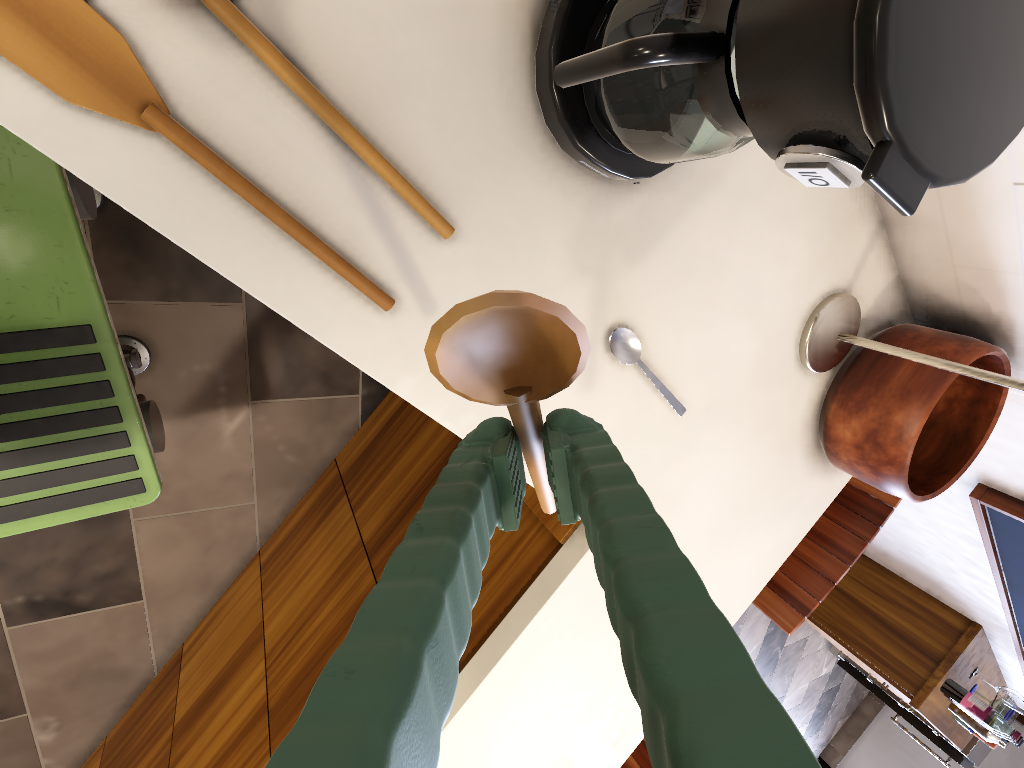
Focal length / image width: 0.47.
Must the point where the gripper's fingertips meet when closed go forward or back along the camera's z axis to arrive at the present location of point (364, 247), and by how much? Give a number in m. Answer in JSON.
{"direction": "forward", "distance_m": 0.181}

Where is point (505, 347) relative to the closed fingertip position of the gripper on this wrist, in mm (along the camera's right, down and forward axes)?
(-12, -46, -68)

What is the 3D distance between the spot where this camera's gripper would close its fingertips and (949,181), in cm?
25.9

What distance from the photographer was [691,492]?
2.395 ft

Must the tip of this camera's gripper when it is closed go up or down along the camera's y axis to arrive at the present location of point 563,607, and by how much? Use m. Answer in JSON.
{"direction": "down", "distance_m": 0.271}

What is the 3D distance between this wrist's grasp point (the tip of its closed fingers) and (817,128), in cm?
22.2

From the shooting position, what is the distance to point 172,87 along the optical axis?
0.326 m

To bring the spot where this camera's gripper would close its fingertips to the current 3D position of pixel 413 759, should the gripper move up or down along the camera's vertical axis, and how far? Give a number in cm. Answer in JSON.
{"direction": "down", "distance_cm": 3.1}

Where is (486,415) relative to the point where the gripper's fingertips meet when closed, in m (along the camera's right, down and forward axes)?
(-0.037, -0.002, 0.292)

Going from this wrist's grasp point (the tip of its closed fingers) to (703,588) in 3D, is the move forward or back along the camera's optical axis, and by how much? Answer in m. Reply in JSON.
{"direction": "back", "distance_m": 0.130}

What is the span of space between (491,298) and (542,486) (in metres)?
0.194

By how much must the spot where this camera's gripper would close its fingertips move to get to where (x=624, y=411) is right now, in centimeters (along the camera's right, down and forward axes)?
(12.6, -0.1, 38.1)

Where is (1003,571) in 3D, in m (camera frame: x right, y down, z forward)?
(1.395, 0.532, 1.432)

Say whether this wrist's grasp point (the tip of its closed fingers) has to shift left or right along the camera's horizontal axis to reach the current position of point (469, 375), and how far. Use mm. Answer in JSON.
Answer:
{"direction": "left", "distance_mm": 24}

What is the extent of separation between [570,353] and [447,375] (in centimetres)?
3.9

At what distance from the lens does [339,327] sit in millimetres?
425

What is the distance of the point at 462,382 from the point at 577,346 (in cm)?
4.1

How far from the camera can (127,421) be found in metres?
0.769

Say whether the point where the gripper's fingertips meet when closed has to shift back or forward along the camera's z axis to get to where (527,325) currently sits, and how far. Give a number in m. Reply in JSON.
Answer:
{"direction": "back", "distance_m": 0.081}

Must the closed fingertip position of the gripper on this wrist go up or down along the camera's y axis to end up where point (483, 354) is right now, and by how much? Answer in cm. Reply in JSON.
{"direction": "up", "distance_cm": 4.4}
